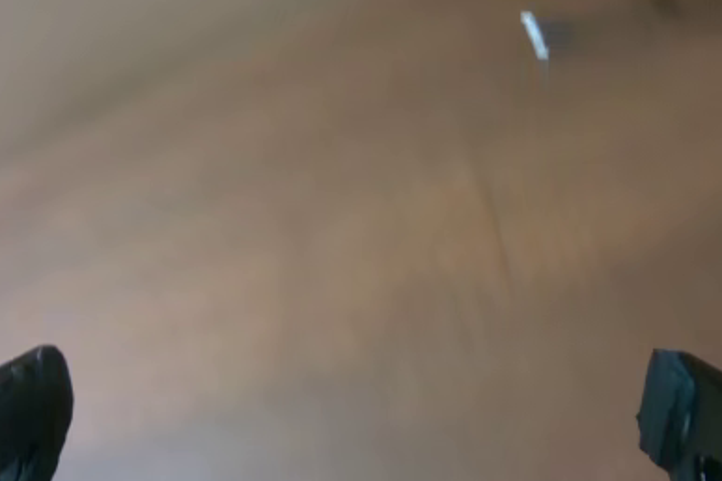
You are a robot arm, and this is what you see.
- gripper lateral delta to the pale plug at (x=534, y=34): right: 0.108 m
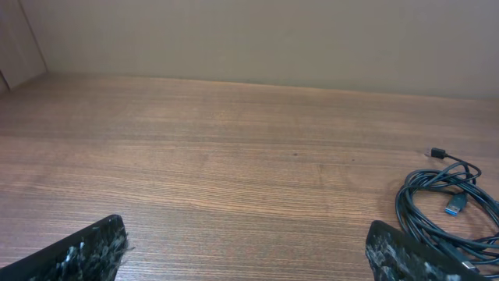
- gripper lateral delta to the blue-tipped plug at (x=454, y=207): right: 0.247 m
